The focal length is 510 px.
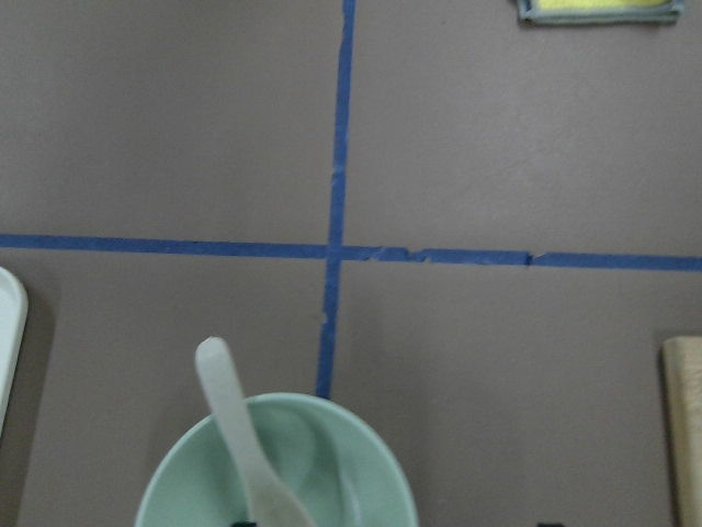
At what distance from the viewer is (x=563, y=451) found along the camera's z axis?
0.964 ft

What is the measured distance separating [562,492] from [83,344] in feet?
1.00

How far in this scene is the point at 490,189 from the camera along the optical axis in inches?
13.47

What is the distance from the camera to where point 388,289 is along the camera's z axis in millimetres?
326

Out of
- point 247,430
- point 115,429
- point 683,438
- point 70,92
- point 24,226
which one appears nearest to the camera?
point 247,430

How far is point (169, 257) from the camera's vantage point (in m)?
0.34

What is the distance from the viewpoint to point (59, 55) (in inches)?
15.49

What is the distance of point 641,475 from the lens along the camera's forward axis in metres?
0.29

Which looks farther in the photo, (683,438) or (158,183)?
(158,183)

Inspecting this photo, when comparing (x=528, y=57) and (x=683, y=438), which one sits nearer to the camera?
(x=683, y=438)

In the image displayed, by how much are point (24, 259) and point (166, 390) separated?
0.14 m

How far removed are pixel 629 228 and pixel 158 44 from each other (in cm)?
36.6

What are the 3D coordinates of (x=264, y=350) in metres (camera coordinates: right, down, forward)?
(-0.055, 0.056, 0.319)

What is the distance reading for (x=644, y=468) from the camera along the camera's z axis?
289 mm

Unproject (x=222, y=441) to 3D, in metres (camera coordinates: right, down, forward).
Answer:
(-0.068, 0.094, 0.264)

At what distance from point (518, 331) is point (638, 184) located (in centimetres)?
13.1

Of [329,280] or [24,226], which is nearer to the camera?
[329,280]

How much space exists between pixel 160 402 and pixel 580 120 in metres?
0.34

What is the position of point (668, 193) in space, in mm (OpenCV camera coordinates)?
(210, -45, 336)

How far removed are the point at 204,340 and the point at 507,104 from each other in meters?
0.26

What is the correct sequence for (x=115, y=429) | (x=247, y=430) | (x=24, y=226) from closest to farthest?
1. (x=247, y=430)
2. (x=115, y=429)
3. (x=24, y=226)

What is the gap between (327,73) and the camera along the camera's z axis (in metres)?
0.38

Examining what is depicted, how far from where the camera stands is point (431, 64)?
0.37m
